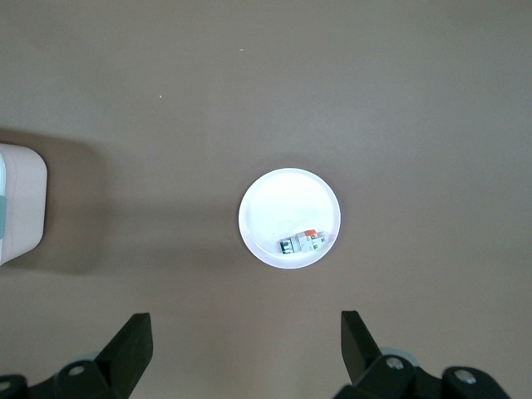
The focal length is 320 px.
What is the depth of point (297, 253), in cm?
59.1
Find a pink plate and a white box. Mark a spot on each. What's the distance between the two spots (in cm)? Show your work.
Pink plate: at (283, 199), depth: about 59.4 cm
White box: at (21, 204), depth: about 51.0 cm
Difference in the image plane: about 42.3 cm
Depth difference = 59.4 - 51.0 = 8.4 cm
Distance = sqrt(difference in the image plane^2 + depth difference^2) = sqrt(42.3^2 + 8.4^2) = 43.1 cm
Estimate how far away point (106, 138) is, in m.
0.585
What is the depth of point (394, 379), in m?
0.096
